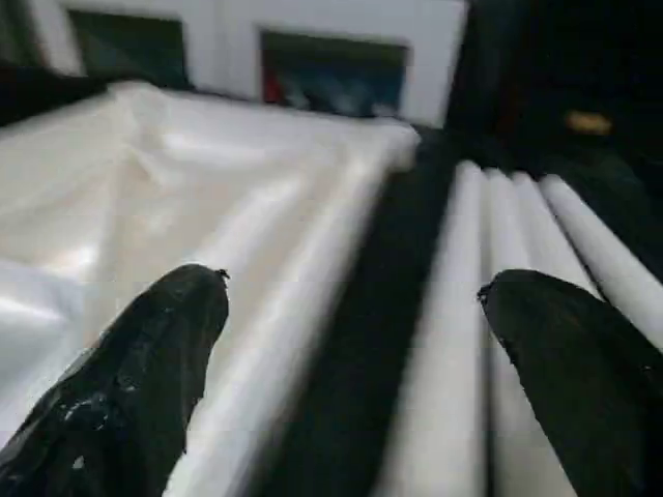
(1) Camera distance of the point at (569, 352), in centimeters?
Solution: Approximately 7.3 cm
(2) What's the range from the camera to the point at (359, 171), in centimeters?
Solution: Approximately 41.3 cm
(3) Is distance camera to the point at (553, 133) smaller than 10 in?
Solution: No
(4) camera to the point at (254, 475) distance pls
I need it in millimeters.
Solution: Approximately 183 mm
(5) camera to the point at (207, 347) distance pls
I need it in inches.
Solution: Approximately 3.4 in
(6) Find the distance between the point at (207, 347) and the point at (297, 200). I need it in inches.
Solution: Approximately 10.9 in
